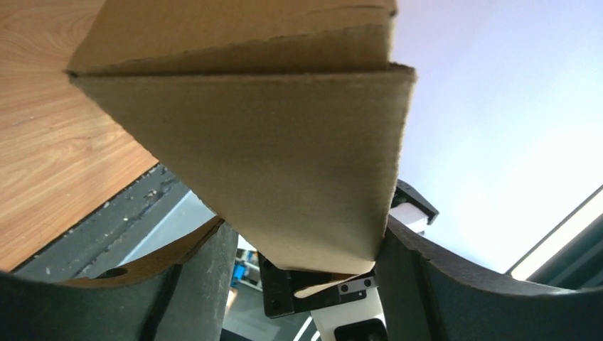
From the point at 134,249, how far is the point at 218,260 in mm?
361

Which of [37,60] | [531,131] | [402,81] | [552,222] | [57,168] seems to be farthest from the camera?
[552,222]

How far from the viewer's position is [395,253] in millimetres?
105

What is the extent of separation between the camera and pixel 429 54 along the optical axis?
73.8 centimetres

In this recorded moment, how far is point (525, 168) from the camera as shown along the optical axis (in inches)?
31.84

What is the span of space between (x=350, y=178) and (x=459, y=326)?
38 mm

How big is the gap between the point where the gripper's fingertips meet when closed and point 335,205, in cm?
6.0

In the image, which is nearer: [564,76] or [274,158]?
[274,158]

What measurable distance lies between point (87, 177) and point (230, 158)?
0.253m

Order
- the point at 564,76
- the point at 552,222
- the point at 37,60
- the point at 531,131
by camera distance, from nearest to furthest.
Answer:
the point at 37,60 → the point at 564,76 → the point at 531,131 → the point at 552,222

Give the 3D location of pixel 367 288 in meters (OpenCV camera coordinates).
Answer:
(0.052, 0.098, 0.260)

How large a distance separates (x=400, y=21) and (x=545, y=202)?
2.074 ft

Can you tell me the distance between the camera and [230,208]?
10.1 cm

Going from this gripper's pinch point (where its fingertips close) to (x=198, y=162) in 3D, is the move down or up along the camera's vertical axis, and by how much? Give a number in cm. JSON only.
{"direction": "up", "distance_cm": 2.0}

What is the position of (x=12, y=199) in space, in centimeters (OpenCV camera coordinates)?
(-19.1, 1.7, 19.7)

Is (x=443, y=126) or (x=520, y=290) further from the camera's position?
(x=443, y=126)

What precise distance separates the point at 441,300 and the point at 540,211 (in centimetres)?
100.7

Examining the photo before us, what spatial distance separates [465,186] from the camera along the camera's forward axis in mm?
860

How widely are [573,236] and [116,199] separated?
8.671 ft

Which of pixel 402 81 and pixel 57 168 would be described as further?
pixel 57 168

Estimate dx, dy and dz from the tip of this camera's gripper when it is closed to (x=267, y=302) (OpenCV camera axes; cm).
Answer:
(-3.0, 8.3, 8.8)

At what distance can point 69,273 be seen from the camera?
287 mm

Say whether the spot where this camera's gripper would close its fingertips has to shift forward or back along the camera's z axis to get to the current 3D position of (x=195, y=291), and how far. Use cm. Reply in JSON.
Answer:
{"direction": "back", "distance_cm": 6.1}

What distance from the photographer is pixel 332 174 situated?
7.3 centimetres

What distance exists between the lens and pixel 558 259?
202.9cm

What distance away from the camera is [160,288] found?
0.066 meters

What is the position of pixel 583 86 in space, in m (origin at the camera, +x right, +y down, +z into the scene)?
(0.644, -0.203, 0.707)
